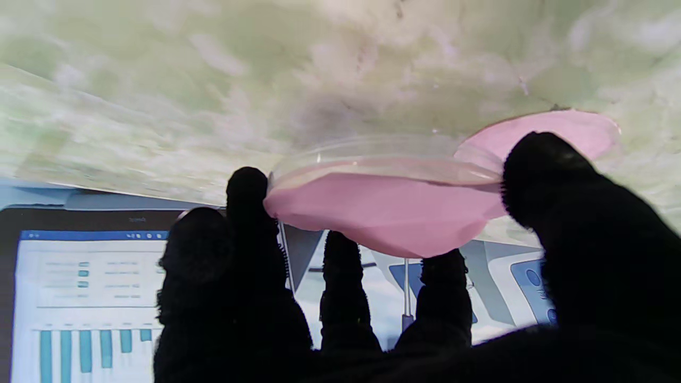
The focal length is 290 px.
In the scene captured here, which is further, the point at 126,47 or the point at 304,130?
the point at 304,130

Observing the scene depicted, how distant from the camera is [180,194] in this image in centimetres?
34.1

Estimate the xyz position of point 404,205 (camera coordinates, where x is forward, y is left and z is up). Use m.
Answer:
(0.095, -0.021, -0.004)

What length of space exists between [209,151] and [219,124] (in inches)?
1.96

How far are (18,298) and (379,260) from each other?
48.2cm

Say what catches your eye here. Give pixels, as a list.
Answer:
- clear pink lid [385, 204]

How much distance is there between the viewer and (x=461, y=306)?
0.396 feet

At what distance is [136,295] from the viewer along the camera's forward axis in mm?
384

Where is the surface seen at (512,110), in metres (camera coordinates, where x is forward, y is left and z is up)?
(0.150, -0.090, 0.042)

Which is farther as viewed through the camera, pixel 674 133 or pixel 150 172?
pixel 150 172

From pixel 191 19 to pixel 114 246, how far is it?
41.0 cm

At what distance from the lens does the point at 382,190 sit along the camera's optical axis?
0.293ft

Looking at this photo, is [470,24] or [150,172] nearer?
[470,24]

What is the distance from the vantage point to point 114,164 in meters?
0.267

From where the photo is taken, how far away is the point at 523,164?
0.076 meters

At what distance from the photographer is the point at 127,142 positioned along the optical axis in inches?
8.71

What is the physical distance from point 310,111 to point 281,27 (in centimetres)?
5.6

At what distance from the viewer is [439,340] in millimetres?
106
